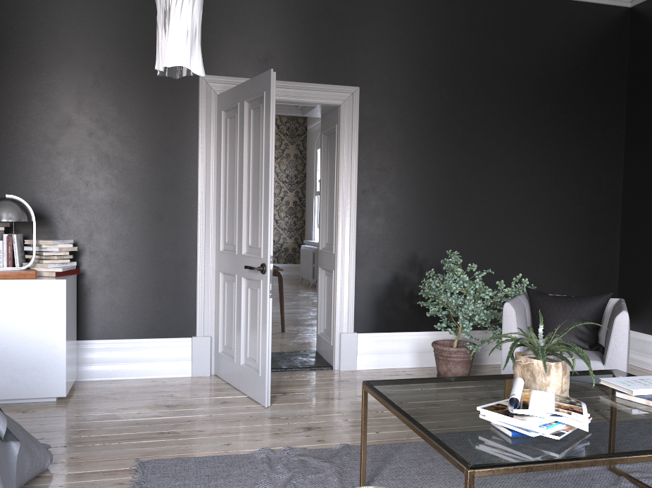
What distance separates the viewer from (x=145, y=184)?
202 inches

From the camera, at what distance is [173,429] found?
391 cm

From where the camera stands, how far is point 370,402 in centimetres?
461

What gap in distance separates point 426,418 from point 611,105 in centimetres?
495

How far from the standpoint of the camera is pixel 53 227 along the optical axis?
16.3 ft

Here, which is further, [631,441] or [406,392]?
[406,392]

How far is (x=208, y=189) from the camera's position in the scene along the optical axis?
5.26 m

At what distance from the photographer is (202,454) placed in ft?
11.5

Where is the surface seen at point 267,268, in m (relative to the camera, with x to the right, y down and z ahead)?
(-0.41, 0.18, 4.38)

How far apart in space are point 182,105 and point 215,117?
0.94 ft

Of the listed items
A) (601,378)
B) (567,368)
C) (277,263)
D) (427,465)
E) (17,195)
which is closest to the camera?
(567,368)

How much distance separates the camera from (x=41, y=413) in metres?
4.19

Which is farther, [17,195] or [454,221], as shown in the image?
[454,221]

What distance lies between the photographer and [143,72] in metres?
5.10

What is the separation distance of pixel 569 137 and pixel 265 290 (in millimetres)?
3567

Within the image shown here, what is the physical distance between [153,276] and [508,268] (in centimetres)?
329

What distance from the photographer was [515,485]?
316 cm

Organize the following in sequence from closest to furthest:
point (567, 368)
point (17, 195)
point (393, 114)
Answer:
point (567, 368), point (17, 195), point (393, 114)

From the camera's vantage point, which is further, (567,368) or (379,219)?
(379,219)

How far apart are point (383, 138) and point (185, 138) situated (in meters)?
1.74

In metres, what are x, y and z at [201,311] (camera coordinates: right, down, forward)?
(-1.05, 0.57, 5.27)

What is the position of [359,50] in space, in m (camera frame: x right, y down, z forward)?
(0.30, -1.72, 5.55)

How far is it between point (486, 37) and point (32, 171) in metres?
4.15
